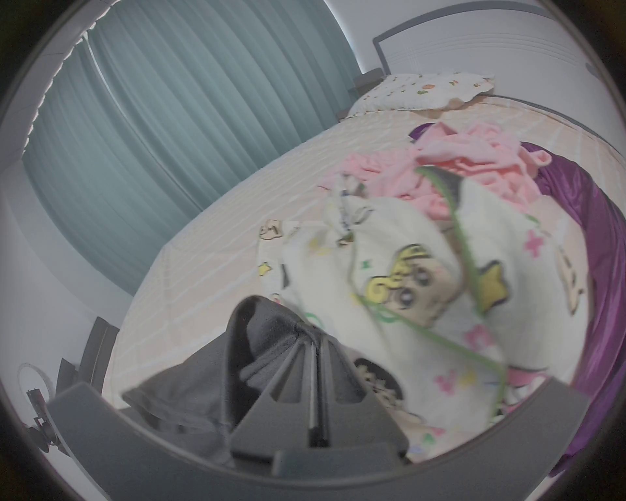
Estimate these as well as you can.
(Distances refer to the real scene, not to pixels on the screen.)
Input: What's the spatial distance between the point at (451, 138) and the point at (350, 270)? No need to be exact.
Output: 24 centimetres.
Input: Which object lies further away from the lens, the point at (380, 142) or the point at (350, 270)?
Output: The point at (380, 142).
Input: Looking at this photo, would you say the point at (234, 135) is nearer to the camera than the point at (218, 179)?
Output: Yes.
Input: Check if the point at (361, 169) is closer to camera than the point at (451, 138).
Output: No.
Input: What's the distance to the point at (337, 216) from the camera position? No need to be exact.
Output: 14 centimetres.
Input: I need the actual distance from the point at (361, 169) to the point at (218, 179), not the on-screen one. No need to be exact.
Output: 130 centimetres.
